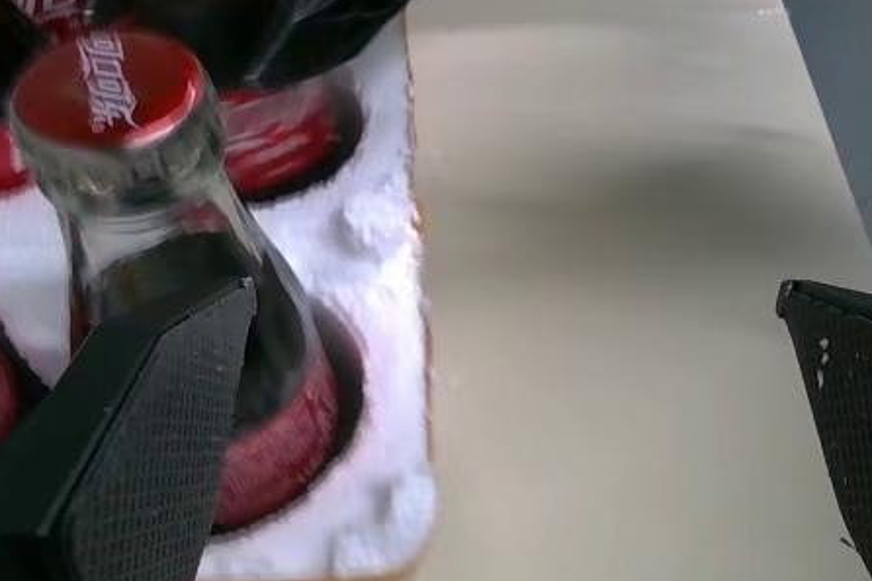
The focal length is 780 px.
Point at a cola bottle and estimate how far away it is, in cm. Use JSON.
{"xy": [116, 110], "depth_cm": 10.3}
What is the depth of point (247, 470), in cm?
15.0
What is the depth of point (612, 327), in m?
0.29
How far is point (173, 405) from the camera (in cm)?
7.5
